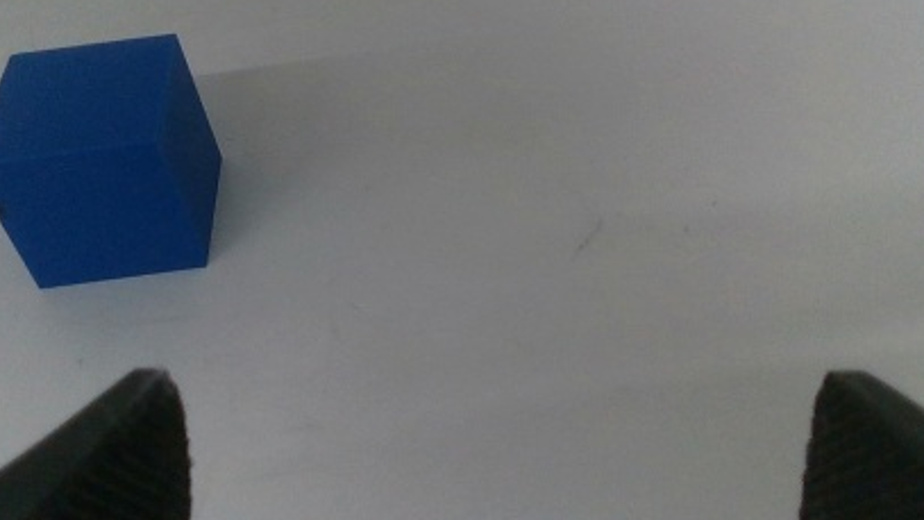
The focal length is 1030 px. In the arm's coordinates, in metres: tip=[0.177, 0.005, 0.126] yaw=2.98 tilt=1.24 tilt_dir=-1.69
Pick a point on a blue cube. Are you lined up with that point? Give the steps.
Blue cube: at (94, 160)
Spot straight below the gripper: below the picture
Error right in the picture ≈ -0.110 m
Error up in the picture ≈ 0.142 m
Picture right, in the arm's axes = (cos(yaw), sin(yaw)) = (cos(2.98), sin(2.98)) = (-0.987, 0.161)
Picture up, in the arm's axes = (-sin(yaw), cos(yaw)) = (-0.161, -0.987)
Move = error right * picture right + error up * picture up = -0.110 * (-0.987, 0.161) + 0.142 * (-0.161, -0.987) = (0.086, -0.158) m
Target = tip + move = (0.177, 0.005) + (0.086, -0.158) = (0.263, -0.153) m
Length of the move = sqrt(0.086^2 + (-0.158)^2) = 0.180 m
Lined up (within 0.02 m)? 0.180 >= 0.02, so no
